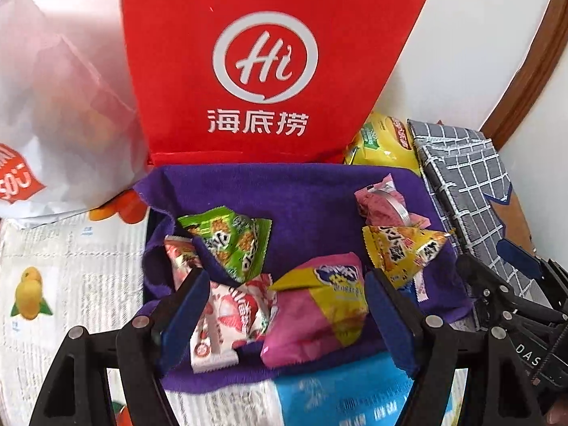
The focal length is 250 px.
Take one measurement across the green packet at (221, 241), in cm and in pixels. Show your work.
Real span ≈ 7.6 cm
Endpoints: (188, 231), (264, 254)
Span in the image = √((264 − 188)² + (254 − 231)²) = 79 px
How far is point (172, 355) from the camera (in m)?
0.07
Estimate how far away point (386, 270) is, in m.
0.22
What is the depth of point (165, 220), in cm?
20.8
